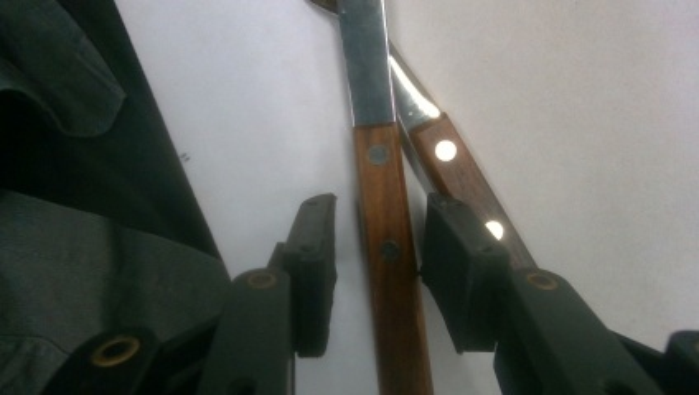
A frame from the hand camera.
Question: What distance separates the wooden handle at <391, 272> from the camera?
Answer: 10.3 centimeters

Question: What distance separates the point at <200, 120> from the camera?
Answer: 11.8 centimeters

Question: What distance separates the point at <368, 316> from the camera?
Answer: 11.3 centimeters

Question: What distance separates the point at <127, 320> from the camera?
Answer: 17.3 centimeters

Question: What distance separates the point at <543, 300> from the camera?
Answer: 6.2 centimeters

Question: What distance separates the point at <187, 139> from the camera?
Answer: 11.8 centimeters

